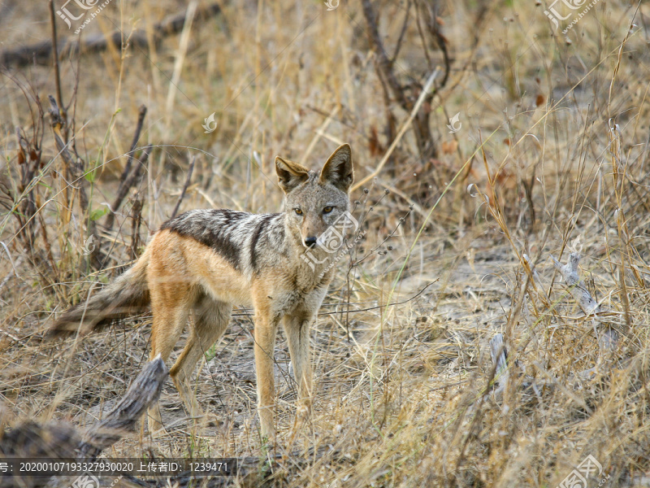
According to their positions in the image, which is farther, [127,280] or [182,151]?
[182,151]

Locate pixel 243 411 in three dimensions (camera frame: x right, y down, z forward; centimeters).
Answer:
(-61, 125, 861)

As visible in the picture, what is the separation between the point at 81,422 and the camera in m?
7.85

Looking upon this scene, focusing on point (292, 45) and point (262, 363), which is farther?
point (292, 45)

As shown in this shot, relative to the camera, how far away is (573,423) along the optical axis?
645 centimetres

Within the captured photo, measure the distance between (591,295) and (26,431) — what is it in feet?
13.7

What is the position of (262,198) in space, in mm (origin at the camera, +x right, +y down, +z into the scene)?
(-704, -510, 13107)

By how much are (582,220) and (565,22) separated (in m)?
3.93

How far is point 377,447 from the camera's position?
20.4 feet

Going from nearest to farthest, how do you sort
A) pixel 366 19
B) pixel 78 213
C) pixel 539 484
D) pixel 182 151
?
pixel 539 484, pixel 78 213, pixel 366 19, pixel 182 151

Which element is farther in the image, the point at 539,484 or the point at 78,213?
the point at 78,213

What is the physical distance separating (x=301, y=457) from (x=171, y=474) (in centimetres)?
73

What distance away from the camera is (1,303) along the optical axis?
9542mm

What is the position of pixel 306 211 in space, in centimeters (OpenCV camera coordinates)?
(-13, -24, 833)

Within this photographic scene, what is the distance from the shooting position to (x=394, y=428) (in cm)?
648

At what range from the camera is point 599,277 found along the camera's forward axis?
961 centimetres

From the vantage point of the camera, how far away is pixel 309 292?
842 cm

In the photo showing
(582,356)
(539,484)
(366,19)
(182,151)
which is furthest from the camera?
(182,151)

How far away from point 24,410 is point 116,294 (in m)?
1.66

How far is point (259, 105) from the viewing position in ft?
52.5

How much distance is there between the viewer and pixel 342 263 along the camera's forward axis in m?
12.1

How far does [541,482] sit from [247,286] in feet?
11.8

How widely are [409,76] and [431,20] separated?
759 mm
